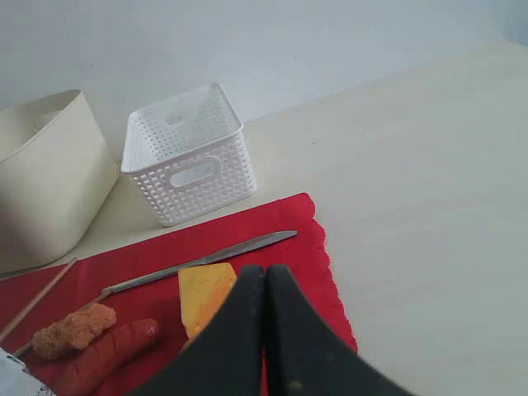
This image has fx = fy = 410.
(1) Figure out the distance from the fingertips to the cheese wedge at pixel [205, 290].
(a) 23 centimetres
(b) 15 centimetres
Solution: a
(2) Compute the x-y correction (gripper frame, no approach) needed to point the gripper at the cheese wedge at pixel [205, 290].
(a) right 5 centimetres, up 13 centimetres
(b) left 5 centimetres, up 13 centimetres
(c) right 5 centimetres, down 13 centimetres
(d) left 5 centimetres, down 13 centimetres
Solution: d
